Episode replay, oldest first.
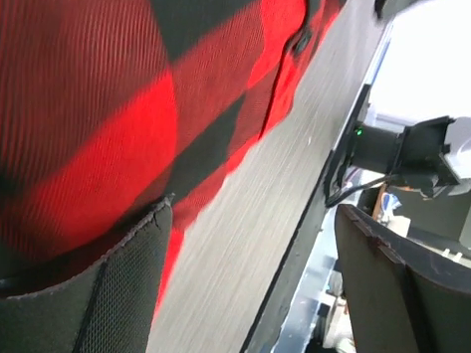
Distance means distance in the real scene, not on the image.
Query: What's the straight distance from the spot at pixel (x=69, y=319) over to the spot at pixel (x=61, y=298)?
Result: Estimated: 0.5cm.
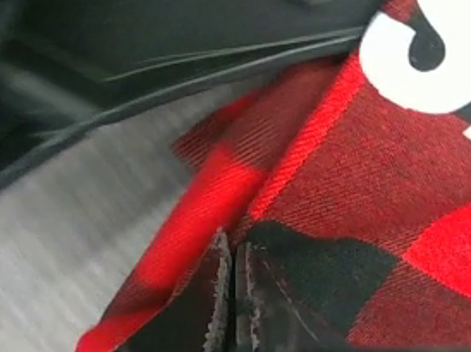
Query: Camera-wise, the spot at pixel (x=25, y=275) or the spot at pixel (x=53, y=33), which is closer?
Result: The spot at pixel (x=53, y=33), I think.
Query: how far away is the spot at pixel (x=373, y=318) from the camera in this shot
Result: The depth is 15.3cm.
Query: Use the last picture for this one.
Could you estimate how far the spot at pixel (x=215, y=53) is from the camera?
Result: The camera is 12.1cm from the spot at pixel (x=215, y=53).
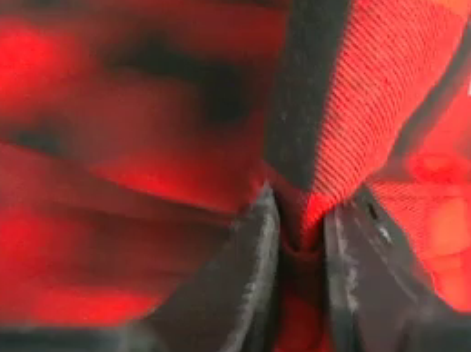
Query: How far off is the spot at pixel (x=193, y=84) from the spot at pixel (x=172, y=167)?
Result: Just about 3.3cm.
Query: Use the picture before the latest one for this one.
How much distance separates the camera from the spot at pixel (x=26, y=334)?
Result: Approximately 21.1cm.
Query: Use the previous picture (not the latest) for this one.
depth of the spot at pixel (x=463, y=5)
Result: Roughly 13.0cm.
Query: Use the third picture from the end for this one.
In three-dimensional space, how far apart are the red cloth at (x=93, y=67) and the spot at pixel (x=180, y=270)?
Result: Roughly 12.3cm in a straight line.
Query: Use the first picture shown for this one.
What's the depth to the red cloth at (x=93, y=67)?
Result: About 8.4cm from the camera.
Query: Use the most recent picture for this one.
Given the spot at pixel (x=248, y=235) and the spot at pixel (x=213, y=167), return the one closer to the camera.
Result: The spot at pixel (x=248, y=235) is closer to the camera.
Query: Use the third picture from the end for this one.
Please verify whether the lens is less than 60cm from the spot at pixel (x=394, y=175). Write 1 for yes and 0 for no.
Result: 1
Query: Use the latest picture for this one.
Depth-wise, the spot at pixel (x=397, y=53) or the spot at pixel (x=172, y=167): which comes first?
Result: Looks like the spot at pixel (x=397, y=53).
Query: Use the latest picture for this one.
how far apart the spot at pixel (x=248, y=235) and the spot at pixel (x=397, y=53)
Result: Somewhere around 4.4cm.
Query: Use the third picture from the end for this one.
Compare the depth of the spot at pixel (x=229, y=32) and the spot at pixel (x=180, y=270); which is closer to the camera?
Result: The spot at pixel (x=229, y=32).
